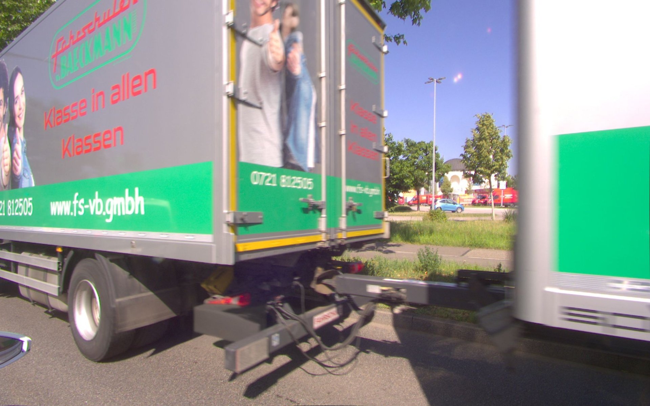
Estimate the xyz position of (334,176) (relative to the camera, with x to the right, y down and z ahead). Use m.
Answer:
(0.08, -0.28, 2.96)

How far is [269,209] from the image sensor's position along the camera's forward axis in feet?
7.54

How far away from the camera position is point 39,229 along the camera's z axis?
4070 millimetres

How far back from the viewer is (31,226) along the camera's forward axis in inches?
167

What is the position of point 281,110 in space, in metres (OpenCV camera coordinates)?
(-0.32, -0.69, 2.40)

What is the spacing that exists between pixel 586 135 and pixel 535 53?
0.32 meters

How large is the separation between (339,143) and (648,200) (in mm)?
2252

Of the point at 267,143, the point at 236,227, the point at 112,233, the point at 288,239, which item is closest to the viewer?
the point at 236,227

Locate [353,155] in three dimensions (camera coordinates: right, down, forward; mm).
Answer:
(274, -493, 3195)

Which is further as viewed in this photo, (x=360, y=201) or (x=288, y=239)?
(x=360, y=201)

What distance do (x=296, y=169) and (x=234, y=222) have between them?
0.69m

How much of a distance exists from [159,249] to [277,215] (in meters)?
5.46

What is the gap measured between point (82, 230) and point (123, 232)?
94 centimetres

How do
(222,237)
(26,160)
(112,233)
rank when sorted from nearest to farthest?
(222,237), (112,233), (26,160)

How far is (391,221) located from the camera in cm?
407

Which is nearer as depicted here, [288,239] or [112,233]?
[288,239]

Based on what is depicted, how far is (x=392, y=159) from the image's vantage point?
409cm

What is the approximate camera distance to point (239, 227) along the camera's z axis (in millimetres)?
2075

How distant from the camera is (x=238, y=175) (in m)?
1.96

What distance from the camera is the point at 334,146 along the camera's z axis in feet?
9.67

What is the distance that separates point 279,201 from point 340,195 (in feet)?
2.75

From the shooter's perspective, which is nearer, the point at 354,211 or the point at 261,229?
the point at 261,229

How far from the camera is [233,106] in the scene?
82.1 inches
